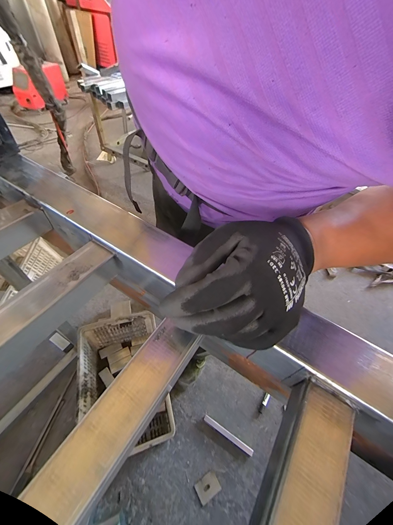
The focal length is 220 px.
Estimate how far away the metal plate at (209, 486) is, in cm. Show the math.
Edges: (211, 471), (202, 506)
Physical span: about 13.0 cm
Span in pixels = sqrt((211 - 202)^2 + (506 - 471)^2) = 36 px
Depth = focal length * physical span / span in pixels = 220 * 13.0 / 36 = 79.4 cm
